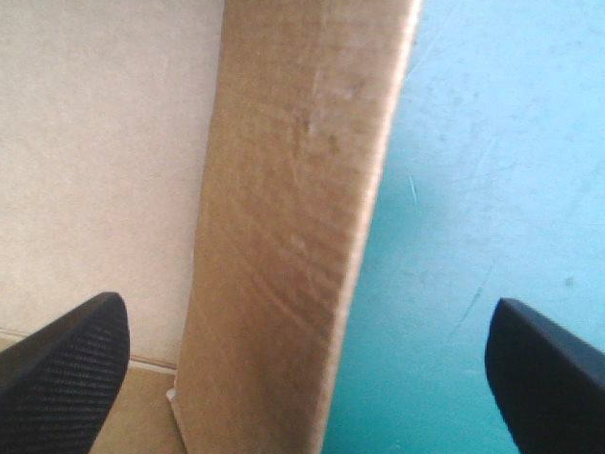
Prompt: Measure the point at (38,90) to the point at (328,423), straight line. [inches]
Response: 7.6 in.

Prompt: i need the depth for the point at (103,219)
[inches]
Response: 8.2 in.

Prompt: Which of these two is further from the camera: the point at (156,246), the point at (550,37)?
Response: The point at (156,246).

